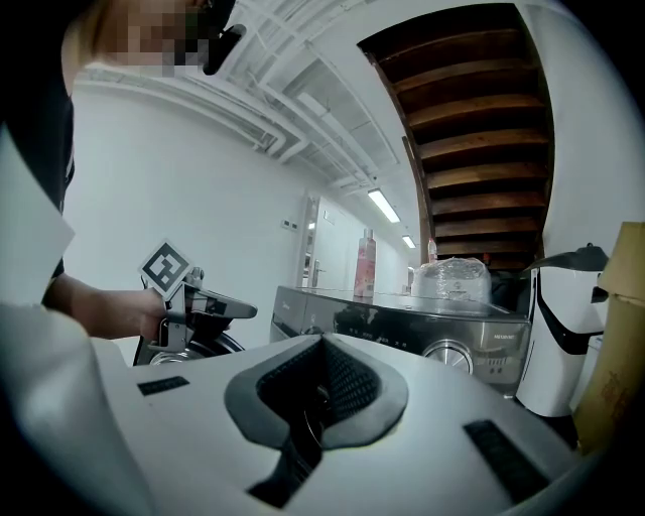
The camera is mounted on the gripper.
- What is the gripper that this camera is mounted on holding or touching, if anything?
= It does not appear to be holding or touching anything.
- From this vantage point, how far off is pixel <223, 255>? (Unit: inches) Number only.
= 47.2
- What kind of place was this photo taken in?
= It is an indoor room with white walls, exposed white pipes on the ceiling and the underside of a wooden staircase overhead.
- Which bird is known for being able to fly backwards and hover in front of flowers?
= The hummingbird
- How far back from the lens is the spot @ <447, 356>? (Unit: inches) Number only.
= 4.9
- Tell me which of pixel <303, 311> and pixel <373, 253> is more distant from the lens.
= pixel <373, 253>
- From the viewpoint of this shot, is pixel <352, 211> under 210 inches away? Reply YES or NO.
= YES
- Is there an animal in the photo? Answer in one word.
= No
